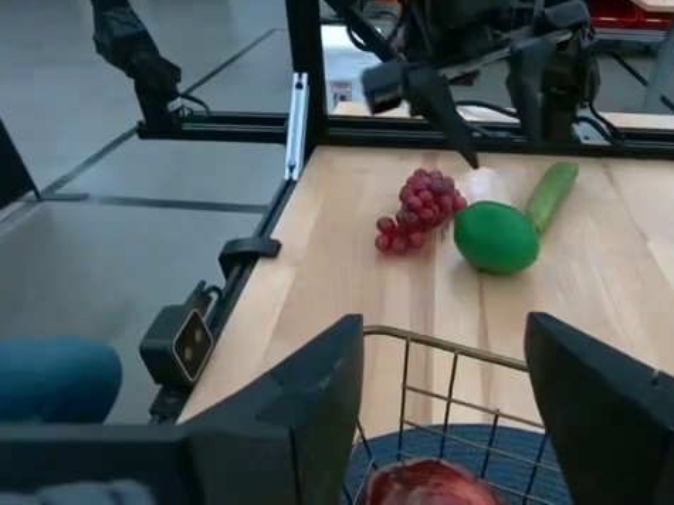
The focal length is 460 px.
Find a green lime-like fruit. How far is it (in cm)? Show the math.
Pixel: (497, 240)
Edges: (454, 237), (537, 237)
Apparent size = 537 - 454 = 83 px
Actual size ~ 7.8 cm
Depth = focal length * actual size / apparent size = 460 * 7.8 / 83 = 43.2 cm
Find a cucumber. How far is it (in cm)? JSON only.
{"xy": [554, 187], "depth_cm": 54.2}
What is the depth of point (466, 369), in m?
0.370
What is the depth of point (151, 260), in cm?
177.1
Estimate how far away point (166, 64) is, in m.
0.656
